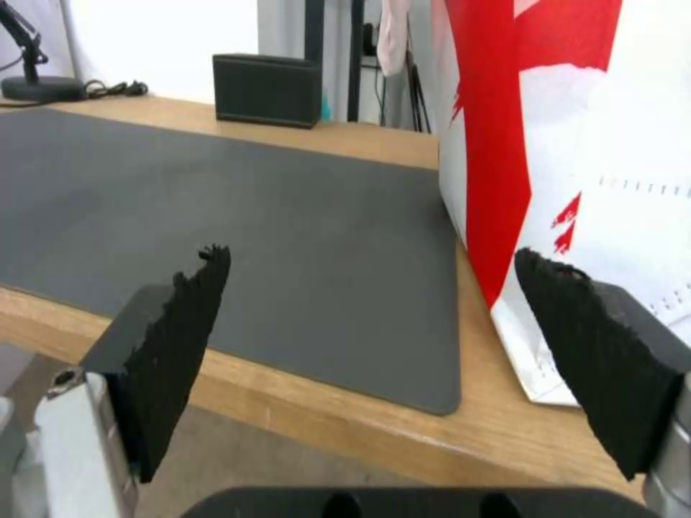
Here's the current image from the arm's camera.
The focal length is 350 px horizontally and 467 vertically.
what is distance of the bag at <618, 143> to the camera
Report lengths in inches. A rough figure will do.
Roughly 7 in from the viewpoint.

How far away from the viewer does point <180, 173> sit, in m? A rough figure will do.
Approximately 0.47 m.

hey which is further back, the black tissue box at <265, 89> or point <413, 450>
My answer is the black tissue box at <265, 89>.

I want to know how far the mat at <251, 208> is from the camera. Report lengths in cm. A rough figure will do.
Around 40 cm.

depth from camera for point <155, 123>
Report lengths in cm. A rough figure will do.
It's 69 cm away.

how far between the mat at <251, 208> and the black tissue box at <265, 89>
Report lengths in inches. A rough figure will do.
About 15 in.

